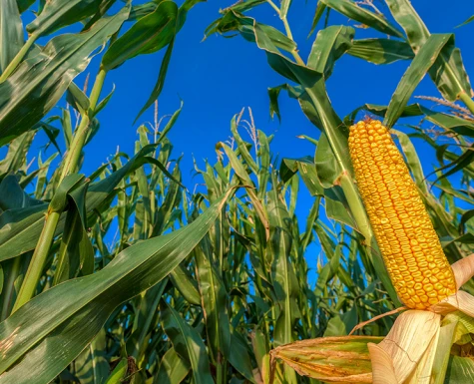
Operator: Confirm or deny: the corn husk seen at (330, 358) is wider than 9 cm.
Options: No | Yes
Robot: No
